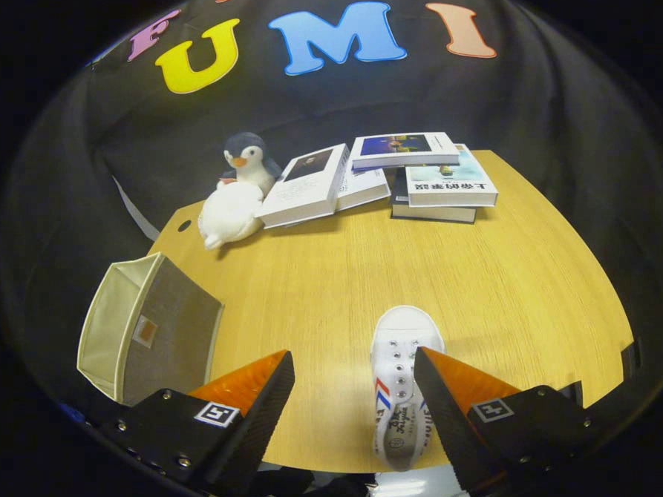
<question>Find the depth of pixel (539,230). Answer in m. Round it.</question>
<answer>about 0.33 m</answer>
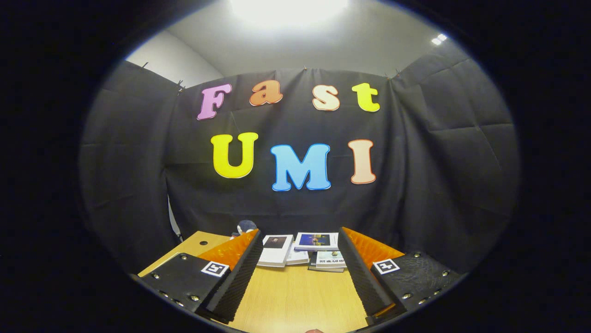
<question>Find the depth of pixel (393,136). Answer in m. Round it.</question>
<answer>about 0.85 m</answer>
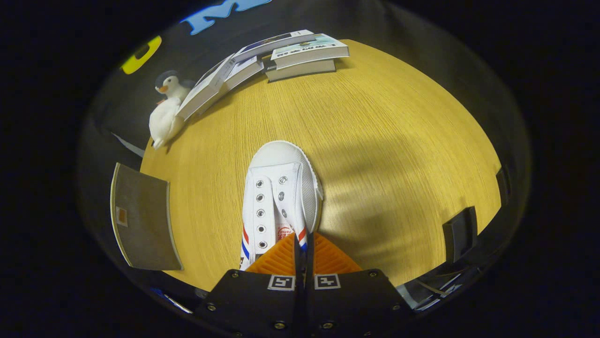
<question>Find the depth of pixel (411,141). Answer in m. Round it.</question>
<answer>about 0.17 m</answer>
